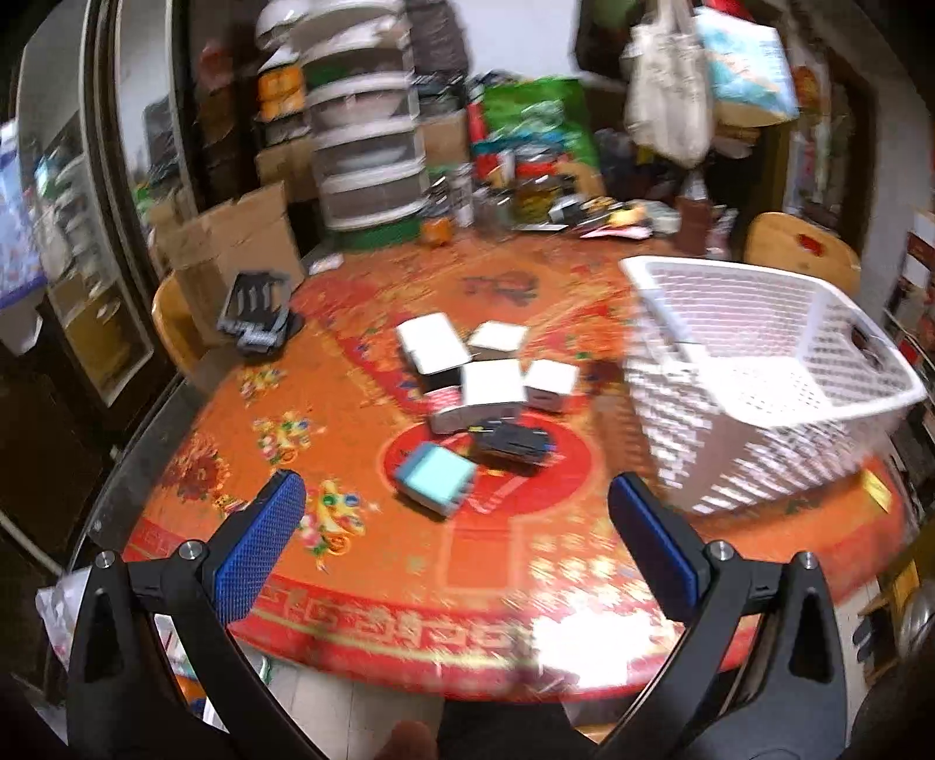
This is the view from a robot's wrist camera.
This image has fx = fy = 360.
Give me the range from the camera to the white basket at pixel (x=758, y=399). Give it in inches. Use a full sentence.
In this image, the depth of the white basket at pixel (x=758, y=399) is roughly 11.2 in.

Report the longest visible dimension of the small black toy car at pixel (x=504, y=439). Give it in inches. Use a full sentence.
Judging from the image, the small black toy car at pixel (x=504, y=439) is about 2.7 in long.

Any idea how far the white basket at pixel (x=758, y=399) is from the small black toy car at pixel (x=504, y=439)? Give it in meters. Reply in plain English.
Straight-line distance, the white basket at pixel (x=758, y=399) to the small black toy car at pixel (x=504, y=439): 0.286 m.

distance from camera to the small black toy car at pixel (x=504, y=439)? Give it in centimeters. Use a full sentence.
The distance from the camera to the small black toy car at pixel (x=504, y=439) is 27.7 cm.

